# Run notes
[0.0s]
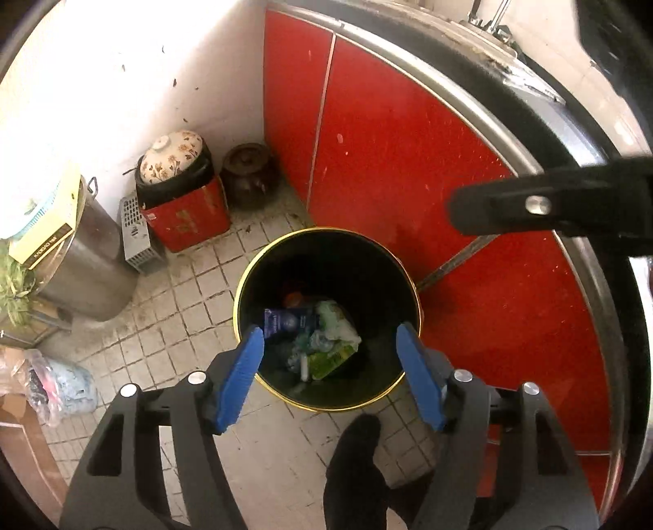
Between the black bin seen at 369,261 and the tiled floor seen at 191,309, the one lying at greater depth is the tiled floor.
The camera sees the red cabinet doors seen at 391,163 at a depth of 341 millimetres.
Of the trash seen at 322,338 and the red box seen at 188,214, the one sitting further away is the red box.
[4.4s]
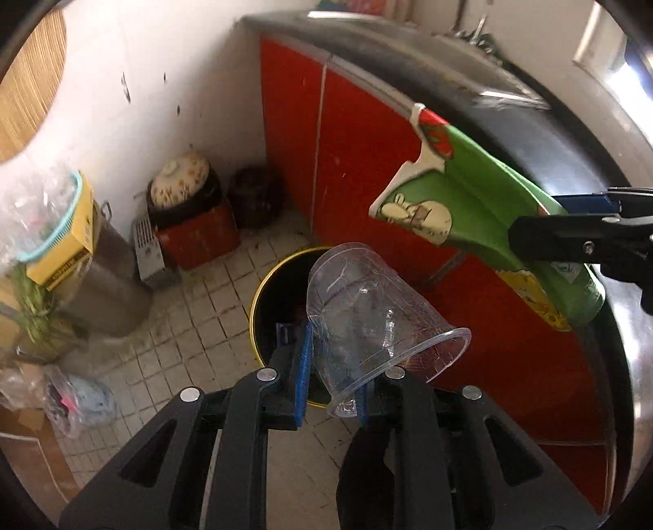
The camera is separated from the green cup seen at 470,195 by 96 millimetres.
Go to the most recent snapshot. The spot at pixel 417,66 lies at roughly 210 millimetres from the camera.
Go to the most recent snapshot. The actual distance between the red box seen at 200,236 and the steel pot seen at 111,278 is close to 342 millimetres.
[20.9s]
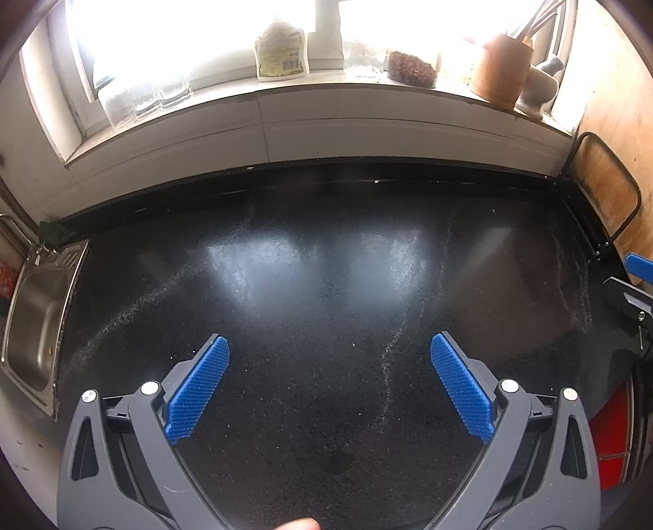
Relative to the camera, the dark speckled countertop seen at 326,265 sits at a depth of 329 millimetres.
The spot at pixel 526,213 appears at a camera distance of 391 millimetres.
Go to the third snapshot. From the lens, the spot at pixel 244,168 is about 387 millimetres away.
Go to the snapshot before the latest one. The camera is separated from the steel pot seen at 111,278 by 559 millimetres.
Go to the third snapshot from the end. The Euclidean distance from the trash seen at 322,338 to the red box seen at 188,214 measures 567 millimetres.
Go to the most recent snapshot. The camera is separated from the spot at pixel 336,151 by 383 millimetres.
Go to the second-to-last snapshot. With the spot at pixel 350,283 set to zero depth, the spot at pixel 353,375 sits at -30 millimetres.
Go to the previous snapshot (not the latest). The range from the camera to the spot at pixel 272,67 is 510 millimetres.
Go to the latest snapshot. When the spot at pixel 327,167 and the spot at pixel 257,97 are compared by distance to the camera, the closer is the spot at pixel 257,97.
